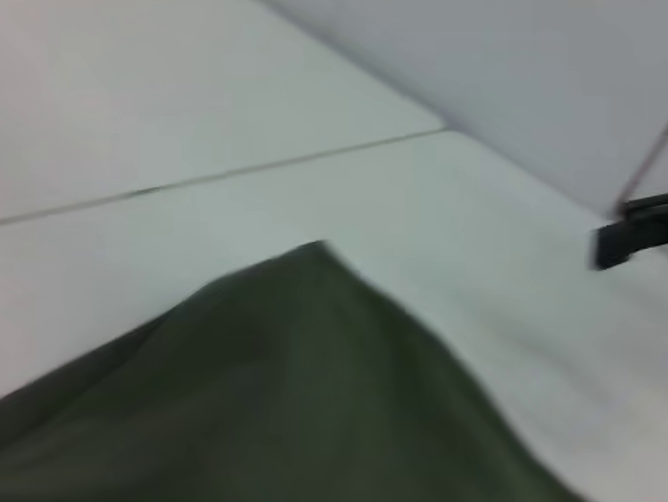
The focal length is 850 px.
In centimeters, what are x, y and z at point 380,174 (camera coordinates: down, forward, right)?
(-6.4, 71.1, 3.9)

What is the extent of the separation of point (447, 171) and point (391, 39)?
0.22m

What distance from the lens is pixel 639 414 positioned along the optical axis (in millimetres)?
538

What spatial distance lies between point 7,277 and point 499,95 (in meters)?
0.61

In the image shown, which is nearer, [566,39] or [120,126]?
[120,126]

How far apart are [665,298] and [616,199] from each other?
5.89 inches

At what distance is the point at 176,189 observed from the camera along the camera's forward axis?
0.54 m

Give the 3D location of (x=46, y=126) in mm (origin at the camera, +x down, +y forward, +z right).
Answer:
(-79, 535, -181)

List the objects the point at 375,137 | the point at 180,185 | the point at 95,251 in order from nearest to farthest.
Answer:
the point at 95,251
the point at 180,185
the point at 375,137

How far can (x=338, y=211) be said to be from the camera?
0.61 meters

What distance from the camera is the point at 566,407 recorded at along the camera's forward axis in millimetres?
509

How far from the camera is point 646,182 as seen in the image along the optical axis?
2.742ft

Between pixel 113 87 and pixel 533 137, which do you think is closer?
pixel 113 87

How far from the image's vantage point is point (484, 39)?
34.68 inches

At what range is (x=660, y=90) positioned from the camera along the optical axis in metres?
0.81

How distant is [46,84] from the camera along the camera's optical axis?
58.4 centimetres

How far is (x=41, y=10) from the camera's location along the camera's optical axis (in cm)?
69.1

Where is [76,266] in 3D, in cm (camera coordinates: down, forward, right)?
(0.8, 42.6, -13.0)

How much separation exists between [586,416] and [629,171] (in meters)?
0.40

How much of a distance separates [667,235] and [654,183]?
0.37 m

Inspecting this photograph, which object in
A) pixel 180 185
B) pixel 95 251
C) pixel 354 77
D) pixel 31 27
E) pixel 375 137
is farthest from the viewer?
pixel 354 77

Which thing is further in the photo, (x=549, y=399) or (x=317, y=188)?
(x=317, y=188)

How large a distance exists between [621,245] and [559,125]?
0.40m
